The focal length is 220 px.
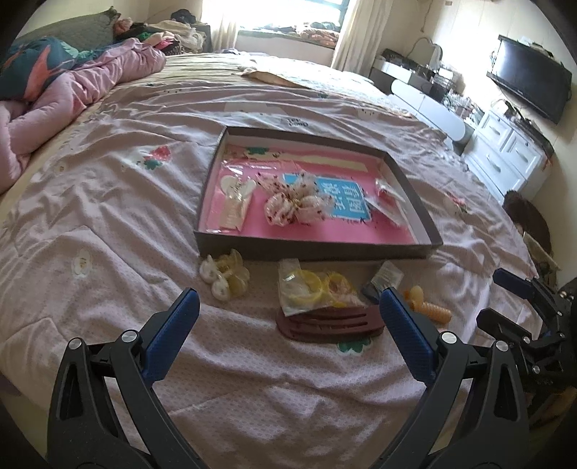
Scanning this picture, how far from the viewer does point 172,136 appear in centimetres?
32.9

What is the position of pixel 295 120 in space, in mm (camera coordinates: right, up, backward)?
(17, 246, -455)

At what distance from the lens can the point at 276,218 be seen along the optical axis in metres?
0.22

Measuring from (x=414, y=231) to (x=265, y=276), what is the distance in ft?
0.77

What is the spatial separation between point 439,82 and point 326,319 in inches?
95.78

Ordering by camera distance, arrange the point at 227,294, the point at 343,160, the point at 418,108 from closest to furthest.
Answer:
the point at 227,294
the point at 343,160
the point at 418,108

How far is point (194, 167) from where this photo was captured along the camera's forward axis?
0.944 feet

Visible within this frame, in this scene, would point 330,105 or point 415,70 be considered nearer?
point 330,105

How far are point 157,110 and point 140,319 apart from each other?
18.99 inches

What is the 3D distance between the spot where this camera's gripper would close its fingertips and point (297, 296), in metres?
0.06

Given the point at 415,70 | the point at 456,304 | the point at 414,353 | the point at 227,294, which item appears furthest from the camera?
the point at 415,70

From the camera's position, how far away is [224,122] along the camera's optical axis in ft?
1.29

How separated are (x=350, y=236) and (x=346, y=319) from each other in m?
0.11

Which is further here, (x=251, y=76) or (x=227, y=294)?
(x=251, y=76)

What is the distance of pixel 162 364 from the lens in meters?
0.06

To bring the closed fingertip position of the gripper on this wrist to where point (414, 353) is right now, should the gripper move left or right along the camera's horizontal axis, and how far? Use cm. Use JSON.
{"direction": "right", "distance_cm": 5.0}

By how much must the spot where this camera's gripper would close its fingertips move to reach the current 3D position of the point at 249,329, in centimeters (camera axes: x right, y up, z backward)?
(-3.1, -4.4, -3.3)

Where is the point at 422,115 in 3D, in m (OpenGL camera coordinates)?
(1.143, 0.977, -1.455)

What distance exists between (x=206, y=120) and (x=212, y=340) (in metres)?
0.39

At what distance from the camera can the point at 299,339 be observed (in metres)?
0.17

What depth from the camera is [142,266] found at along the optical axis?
0.585 feet

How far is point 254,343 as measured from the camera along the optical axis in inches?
6.28

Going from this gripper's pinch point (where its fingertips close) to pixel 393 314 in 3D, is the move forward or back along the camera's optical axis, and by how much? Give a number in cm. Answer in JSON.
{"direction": "back", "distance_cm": 4.0}

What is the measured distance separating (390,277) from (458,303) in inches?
5.05

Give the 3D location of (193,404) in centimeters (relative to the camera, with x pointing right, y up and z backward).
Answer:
(-7.1, -13.0, -11.7)

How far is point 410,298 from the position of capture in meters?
0.21

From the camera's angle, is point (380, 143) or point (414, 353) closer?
point (414, 353)
